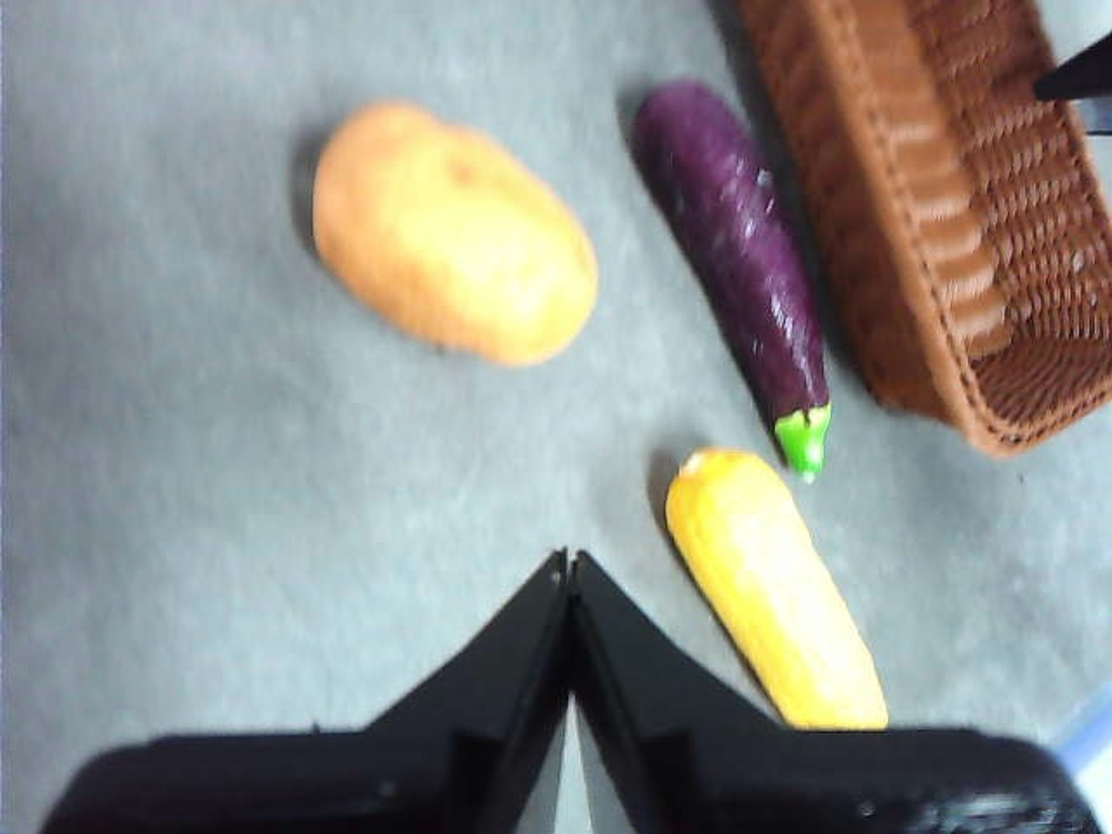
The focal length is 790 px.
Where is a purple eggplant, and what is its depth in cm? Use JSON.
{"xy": [708, 178], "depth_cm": 30.6}
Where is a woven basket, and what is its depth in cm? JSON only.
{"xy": [959, 216], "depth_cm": 44.7}
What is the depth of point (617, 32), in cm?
34.3
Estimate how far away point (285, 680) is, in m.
0.219
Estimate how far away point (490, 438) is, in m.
0.268
